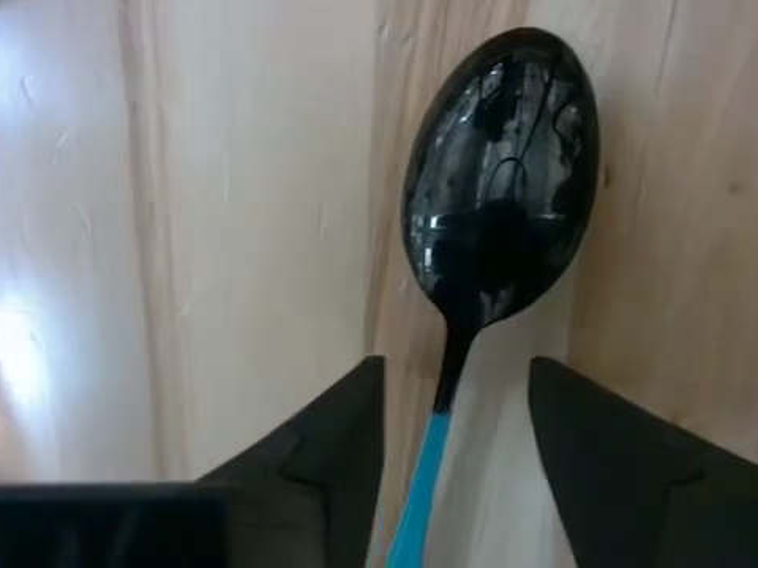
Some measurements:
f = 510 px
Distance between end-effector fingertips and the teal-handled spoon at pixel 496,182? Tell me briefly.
The fingertips are 45 millimetres from the teal-handled spoon at pixel 496,182.
